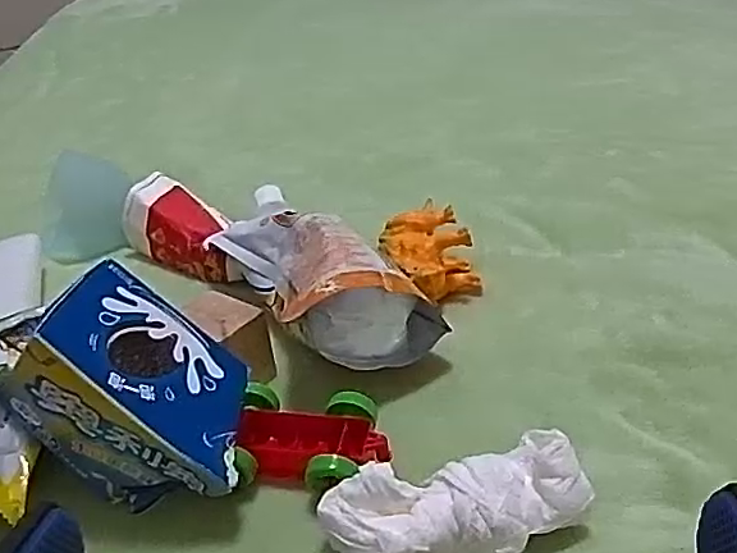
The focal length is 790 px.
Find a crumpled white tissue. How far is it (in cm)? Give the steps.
Location: (459, 504)
Opposite edges: (325, 538), (590, 480)
Size in the image = √((590 − 325)² + (538 − 480)²) = 271 px
True size ≈ 9.0 cm
Distance from the camera = focal length × true size / size in the image = 790 × 9.0 / 271 = 26.2 cm
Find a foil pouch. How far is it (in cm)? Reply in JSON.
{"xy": [344, 283], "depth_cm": 29.4}
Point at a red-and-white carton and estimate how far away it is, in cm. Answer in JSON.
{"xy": [178, 227], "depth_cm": 40.7}
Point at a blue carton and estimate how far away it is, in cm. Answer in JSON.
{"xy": [128, 389], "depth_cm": 25.2}
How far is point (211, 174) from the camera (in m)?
0.521
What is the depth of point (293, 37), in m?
0.807
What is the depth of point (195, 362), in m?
0.275
